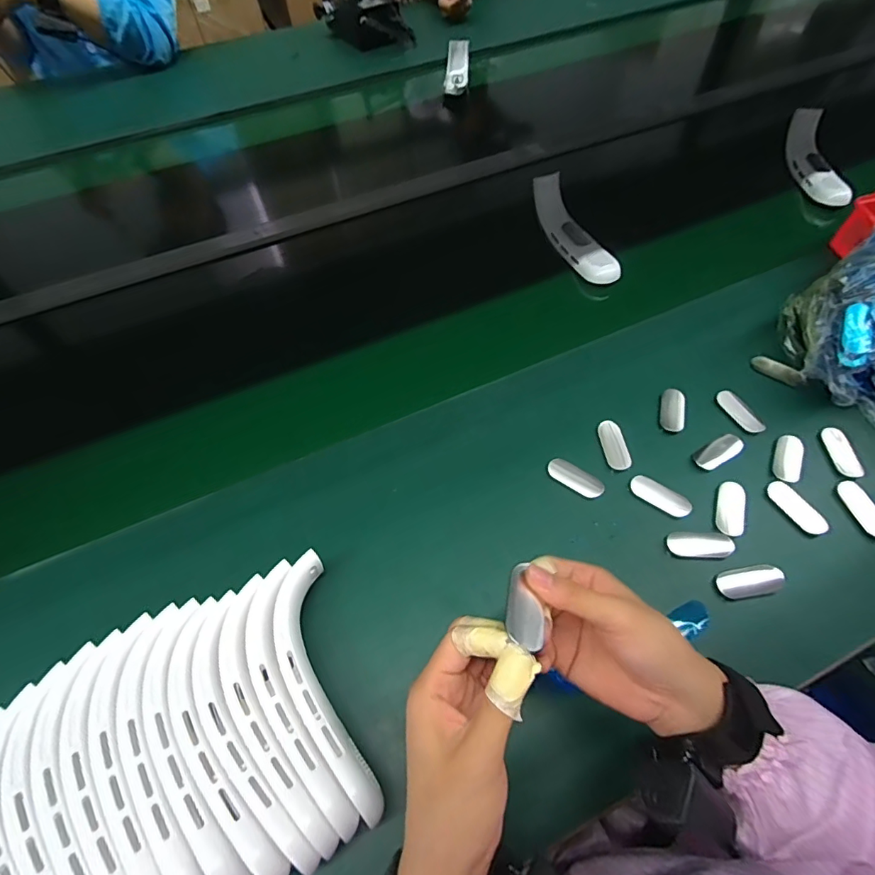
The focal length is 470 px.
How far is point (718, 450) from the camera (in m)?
0.49
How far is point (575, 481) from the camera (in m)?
0.48
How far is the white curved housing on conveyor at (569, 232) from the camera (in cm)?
67.5
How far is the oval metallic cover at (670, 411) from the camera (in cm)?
52.4
